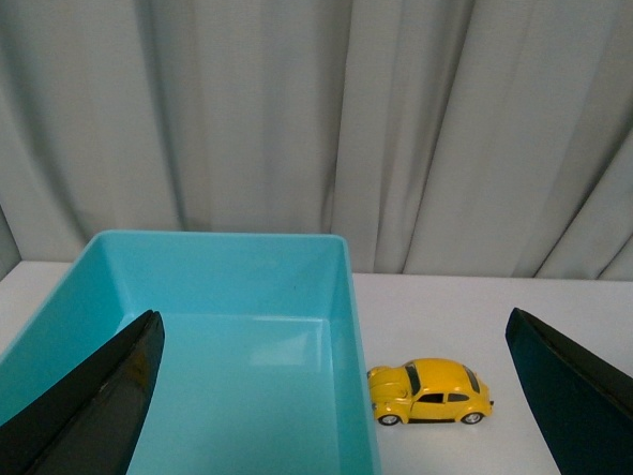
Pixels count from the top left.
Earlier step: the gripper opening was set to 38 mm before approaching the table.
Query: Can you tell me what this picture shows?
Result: A yellow toy car sits beside an open turquoise bin on a pale surface, with a light grey curtain behind them and dark gripper fingers at the left and right edges.
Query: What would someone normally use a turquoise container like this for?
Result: It is normally used for holding or storing things.
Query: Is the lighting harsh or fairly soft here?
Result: The lighting is fairly soft and even.
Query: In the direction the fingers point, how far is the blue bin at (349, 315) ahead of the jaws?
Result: 16.8cm
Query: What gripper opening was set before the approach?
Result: 38 mm
